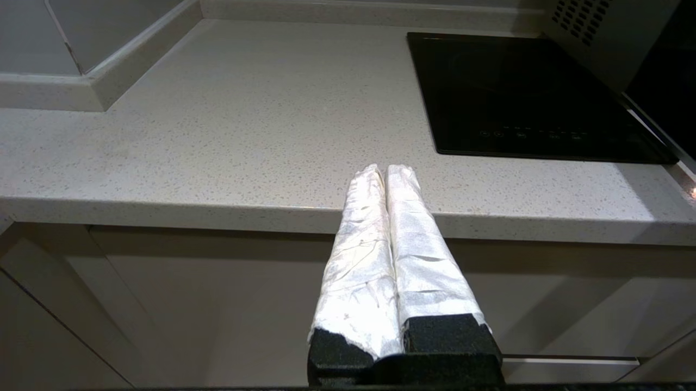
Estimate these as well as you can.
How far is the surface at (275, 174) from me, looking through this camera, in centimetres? approximately 41.6 cm
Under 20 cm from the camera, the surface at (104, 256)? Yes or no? no
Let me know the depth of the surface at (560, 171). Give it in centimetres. approximately 43.8 cm
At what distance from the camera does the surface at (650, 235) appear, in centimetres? approximately 39.5 cm
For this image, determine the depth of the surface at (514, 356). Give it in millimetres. approximately 671 mm
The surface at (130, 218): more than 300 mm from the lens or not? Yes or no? yes
